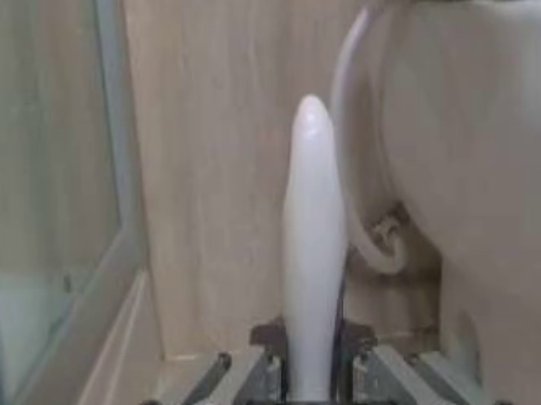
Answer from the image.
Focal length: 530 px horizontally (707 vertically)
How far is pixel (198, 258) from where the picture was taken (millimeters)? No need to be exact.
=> 762 mm
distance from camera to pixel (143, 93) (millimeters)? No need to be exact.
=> 704 mm
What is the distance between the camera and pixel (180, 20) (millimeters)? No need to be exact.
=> 695 mm
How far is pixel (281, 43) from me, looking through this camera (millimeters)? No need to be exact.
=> 710 mm
